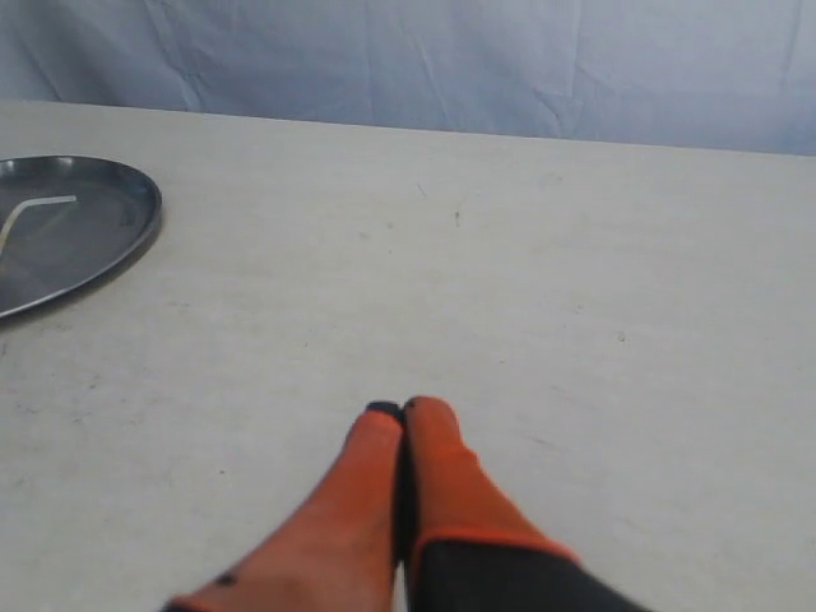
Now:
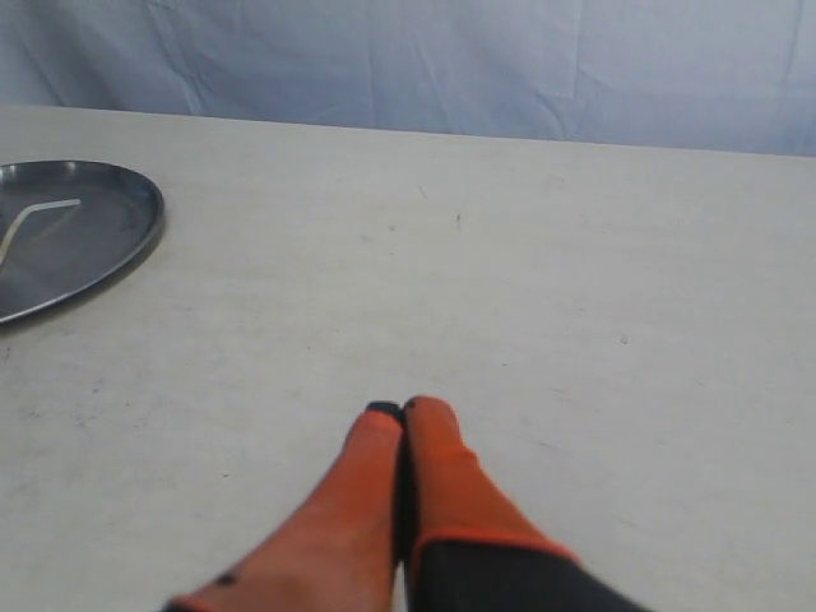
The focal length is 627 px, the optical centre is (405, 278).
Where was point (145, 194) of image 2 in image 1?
[143, 190]
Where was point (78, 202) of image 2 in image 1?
[74, 198]
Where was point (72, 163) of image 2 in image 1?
[69, 159]
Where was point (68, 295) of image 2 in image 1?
[64, 291]
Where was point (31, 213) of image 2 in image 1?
[26, 208]
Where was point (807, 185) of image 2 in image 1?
[805, 184]
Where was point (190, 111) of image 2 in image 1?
[187, 107]
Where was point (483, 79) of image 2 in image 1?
[482, 77]
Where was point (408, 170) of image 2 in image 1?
[407, 167]
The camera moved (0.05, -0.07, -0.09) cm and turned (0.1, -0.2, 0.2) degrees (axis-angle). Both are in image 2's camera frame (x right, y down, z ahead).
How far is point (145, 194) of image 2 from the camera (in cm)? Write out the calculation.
In image 1: (143, 190)
Lens distortion: small
With the camera's turn undone = (143, 190) rotated by (-0.1, 0.2, -0.2) degrees = (145, 192)
Parallax in y = 192 - 194 = -2 px, too small to triangulate
Depth by eye ≈ 54.8 cm
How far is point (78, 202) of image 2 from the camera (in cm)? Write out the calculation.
In image 1: (74, 198)
Lens distortion: small
With the camera's turn undone = (74, 198) rotated by (-0.1, 0.2, -0.2) degrees = (77, 200)
Parallax in y = 200 - 202 = -2 px, too small to triangulate
Depth by eye ≈ 55.5 cm
